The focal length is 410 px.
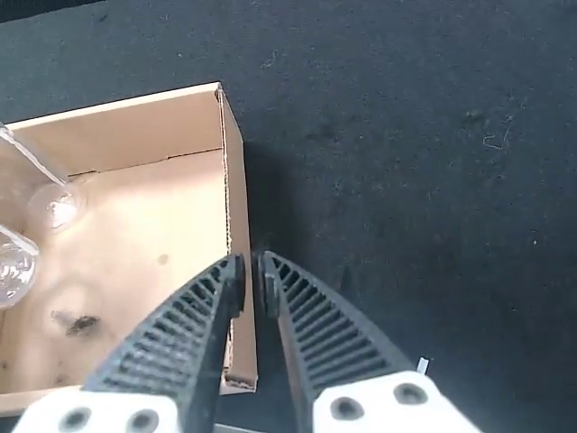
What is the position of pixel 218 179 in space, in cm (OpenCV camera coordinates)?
(-3.9, -1.9, 24.9)

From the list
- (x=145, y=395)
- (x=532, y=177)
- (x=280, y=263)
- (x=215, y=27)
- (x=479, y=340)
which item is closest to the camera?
(x=145, y=395)

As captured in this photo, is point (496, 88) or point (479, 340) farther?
point (496, 88)

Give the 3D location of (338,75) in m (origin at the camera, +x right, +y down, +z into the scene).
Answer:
(0.037, -0.091, 0.274)

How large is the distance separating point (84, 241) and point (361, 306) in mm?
169

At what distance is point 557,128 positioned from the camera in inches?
8.86

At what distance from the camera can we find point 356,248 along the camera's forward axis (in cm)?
21.7

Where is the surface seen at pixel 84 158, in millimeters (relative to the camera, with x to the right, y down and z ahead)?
(-123, -33, 255)

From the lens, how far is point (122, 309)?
0.224 m

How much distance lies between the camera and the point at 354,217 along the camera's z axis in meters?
0.225

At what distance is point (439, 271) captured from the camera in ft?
0.667

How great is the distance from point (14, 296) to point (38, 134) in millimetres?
93

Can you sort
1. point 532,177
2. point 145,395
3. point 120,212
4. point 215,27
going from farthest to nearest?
point 215,27
point 120,212
point 532,177
point 145,395

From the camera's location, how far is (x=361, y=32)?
28.7 cm

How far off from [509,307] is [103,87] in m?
0.306

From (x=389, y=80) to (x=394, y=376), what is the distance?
0.219 metres

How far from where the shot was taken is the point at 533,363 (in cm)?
17.8

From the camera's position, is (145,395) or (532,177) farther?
(532,177)

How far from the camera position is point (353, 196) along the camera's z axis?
9.10 inches

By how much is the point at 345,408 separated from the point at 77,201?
23.8cm

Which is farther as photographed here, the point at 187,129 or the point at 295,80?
the point at 295,80

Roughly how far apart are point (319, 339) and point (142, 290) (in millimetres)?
155

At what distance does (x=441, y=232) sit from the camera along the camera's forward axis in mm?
212
